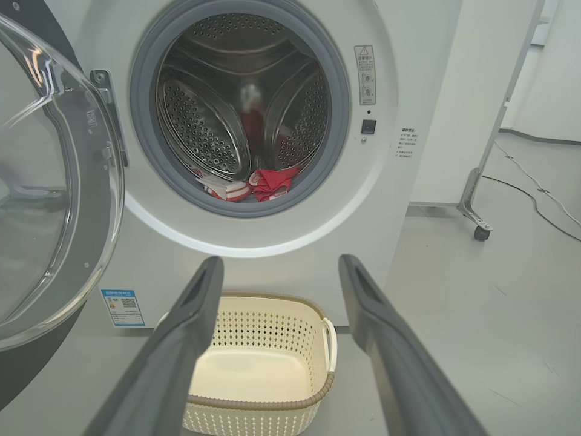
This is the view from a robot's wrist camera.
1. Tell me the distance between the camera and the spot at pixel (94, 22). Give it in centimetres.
Roughly 35.1 centimeters
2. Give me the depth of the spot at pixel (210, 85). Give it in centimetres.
Roughly 63.6 centimeters
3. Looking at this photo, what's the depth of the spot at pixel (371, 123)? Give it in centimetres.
Roughly 44.7 centimeters
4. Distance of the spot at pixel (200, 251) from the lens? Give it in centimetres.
Roughly 52.0 centimeters
